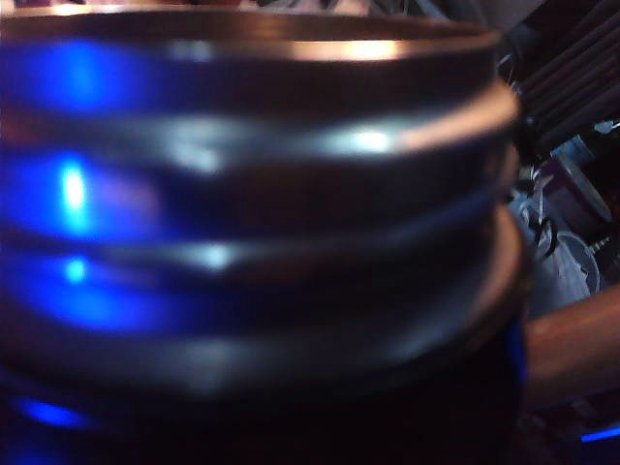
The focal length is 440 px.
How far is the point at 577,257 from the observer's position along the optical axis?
47.5 cm

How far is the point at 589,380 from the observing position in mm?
273

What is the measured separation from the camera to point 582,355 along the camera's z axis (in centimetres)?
27.6

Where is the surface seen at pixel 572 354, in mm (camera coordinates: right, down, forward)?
(162, 78, 280)

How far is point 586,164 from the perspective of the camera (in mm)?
969

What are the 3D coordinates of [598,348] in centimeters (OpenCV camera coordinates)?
(17.3, 7.2, 27.1)

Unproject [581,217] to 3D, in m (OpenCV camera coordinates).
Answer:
(0.366, -0.019, 0.609)

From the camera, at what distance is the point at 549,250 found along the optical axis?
382 millimetres

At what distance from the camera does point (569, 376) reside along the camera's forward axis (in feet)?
0.92

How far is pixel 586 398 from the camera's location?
0.910 feet

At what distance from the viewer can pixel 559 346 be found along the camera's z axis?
287 mm

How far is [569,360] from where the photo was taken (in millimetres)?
281
